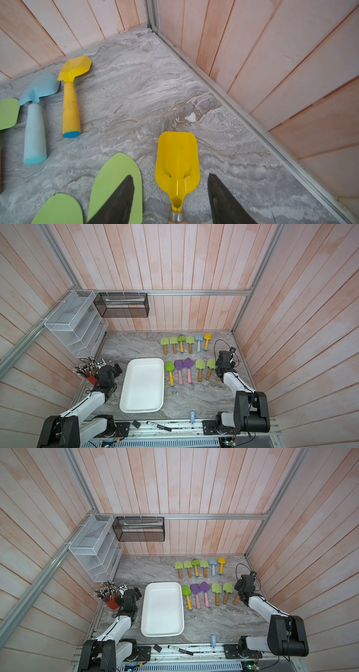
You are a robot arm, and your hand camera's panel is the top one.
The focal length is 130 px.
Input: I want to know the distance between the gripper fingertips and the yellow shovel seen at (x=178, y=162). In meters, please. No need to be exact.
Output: Around 0.09 m to the yellow shovel seen at (x=178, y=162).
